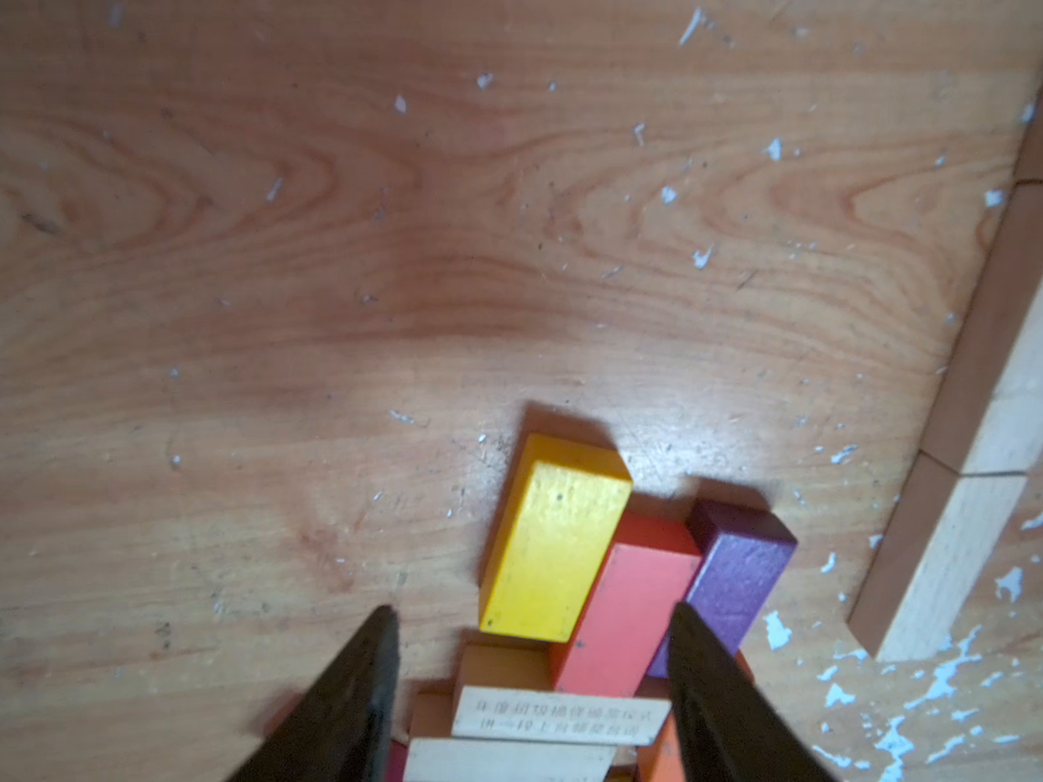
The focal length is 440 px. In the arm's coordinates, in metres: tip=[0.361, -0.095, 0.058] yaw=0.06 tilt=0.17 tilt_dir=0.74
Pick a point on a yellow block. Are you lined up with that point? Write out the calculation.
Yellow block: at (552, 542)
Going straight down, the gripper lands at: (519, 533)
Offset right in the image ≈ 0.009 m
Offset up in the image ≈ -0.005 m
Image right, in the arm's axes = (cos(yaw), sin(yaw)) = (cos(0.06), sin(0.06)) = (0.998, 0.060)
Image up, in the arm's axes = (-sin(yaw), cos(yaw)) = (-0.060, 0.998)
Move = offset right × image right + offset up × image up = 0.009 × (0.998, 0.060) + (-0.005) × (-0.060, 0.998) = (0.009, -0.004) m
Goal = tip + move = (0.361, -0.095) + (0.009, -0.004) = (0.370, -0.099) m
Length of the move = √(0.009² + (-0.004)²) = 0.010 m
Lined up (within 0.02 m)? 0.010 < 0.02, so yes
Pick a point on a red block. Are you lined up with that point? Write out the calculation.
Red block: at (631, 609)
Going straight down, the gripper lands at: (519, 533)
Offset right in the image ≈ 0.034 m
Offset up in the image ≈ -0.032 m
Image right, in the arm's axes = (cos(yaw), sin(yaw)) = (cos(0.06), sin(0.06)) = (0.998, 0.060)
Image up, in the arm's axes = (-sin(yaw), cos(yaw)) = (-0.060, 0.998)
Move = offset right × image right + offset up × image up = 0.034 × (0.998, 0.060) + (-0.032) × (-0.060, 0.998) = (0.036, -0.030) m
Goal = tip + move = (0.361, -0.095) + (0.036, -0.030) = (0.397, -0.125) m
Length of the move = √(0.036² + (-0.030)²) = 0.047 m
Lined up (within 0.02 m)? 0.047 ≥ 0.02, so no
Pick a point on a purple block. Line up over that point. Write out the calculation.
Purple block: at (735, 576)
Going straight down, the gripper lands at: (519, 533)
Offset right in the image ≈ 0.067 m
Offset up in the image ≈ -0.022 m
Image right, in the arm's axes = (cos(yaw), sin(yaw)) = (cos(0.06), sin(0.06)) = (0.998, 0.060)
Image up, in the arm's axes = (-sin(yaw), cos(yaw)) = (-0.060, 0.998)
Move = offset right × image right + offset up × image up = 0.067 × (0.998, 0.060) + (-0.022) × (-0.060, 0.998) = (0.068, -0.018) m
Goal = tip + move = (0.361, -0.095) + (0.068, -0.018) = (0.429, -0.113) m
Length of the move = √(0.068² + (-0.018)²) = 0.070 m
Lined up before moving (within 0.02 m)? 0.070 ≥ 0.02, so no
